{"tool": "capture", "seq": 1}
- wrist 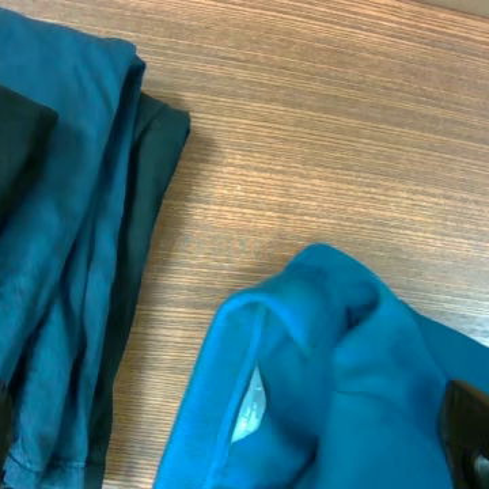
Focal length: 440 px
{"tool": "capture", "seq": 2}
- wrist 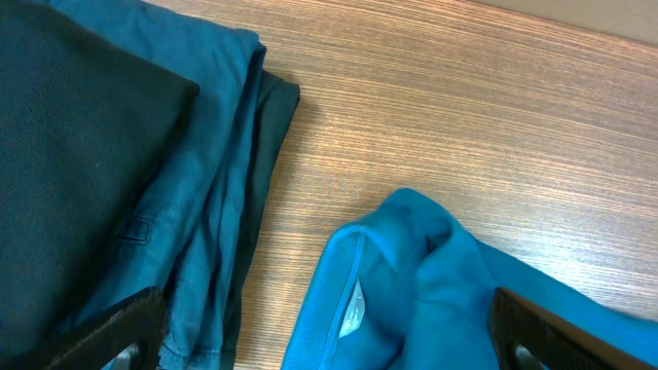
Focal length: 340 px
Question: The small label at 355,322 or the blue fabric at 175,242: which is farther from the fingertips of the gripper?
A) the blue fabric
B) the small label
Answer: B

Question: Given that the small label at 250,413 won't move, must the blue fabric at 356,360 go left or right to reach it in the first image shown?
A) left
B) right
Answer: A

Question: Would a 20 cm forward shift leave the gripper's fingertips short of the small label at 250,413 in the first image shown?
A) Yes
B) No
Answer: B

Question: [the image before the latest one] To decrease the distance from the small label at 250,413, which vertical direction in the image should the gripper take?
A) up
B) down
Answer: B

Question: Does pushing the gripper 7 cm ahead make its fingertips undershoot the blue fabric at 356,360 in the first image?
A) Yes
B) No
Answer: A

